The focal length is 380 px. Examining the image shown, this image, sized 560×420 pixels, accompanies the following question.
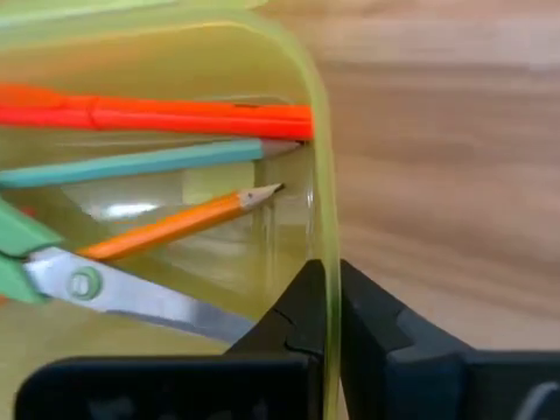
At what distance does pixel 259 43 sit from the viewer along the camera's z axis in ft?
0.391

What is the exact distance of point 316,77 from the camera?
0.116 m

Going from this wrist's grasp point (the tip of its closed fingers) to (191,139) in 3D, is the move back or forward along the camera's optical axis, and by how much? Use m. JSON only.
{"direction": "forward", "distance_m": 0.022}

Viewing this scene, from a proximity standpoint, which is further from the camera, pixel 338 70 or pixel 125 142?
pixel 125 142

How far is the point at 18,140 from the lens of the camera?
0.484 ft

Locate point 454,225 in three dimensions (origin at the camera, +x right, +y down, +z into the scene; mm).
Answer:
(49, 4, 103)

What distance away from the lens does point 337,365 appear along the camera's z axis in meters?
0.089

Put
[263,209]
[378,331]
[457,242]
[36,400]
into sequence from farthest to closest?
[263,209]
[457,242]
[378,331]
[36,400]

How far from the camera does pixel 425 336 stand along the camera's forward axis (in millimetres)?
62

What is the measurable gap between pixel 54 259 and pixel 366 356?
9.7 cm

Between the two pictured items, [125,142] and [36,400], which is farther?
[125,142]

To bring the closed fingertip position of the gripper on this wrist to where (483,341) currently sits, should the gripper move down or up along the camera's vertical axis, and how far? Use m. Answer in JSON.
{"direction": "down", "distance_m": 0.018}

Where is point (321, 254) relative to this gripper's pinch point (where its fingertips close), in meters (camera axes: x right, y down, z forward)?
(-0.002, -0.005, 0.006)

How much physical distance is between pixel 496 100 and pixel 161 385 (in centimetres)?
10.3

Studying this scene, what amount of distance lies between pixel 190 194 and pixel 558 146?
0.358 feet

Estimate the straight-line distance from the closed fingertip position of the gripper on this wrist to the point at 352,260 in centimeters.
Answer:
1.0

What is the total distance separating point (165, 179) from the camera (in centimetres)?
13.3

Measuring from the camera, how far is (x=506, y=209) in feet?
0.321

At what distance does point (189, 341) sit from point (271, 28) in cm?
11.0

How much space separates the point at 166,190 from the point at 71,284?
1.62 inches

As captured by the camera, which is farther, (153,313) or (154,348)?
(154,348)

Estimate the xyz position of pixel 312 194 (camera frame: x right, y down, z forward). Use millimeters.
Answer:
(10, -5, 118)

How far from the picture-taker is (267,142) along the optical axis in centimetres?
11.7

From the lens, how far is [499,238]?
0.099 m

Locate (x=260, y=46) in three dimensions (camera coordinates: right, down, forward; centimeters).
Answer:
(-0.6, -5.2, 11.9)

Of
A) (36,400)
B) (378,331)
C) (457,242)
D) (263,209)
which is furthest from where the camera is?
(263,209)

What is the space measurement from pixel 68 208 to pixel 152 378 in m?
0.128
